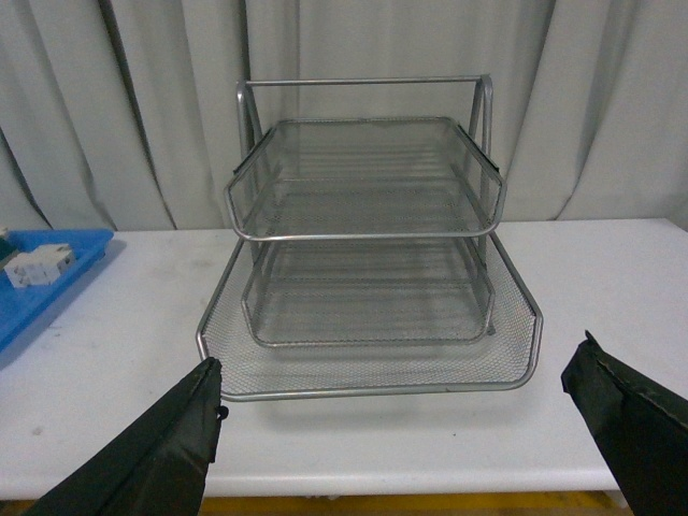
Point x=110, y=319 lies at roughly 55 centimetres from the camera.
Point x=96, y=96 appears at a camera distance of 61 centimetres.
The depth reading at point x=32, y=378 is 47 centimetres.
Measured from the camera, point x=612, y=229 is 71 centimetres away.
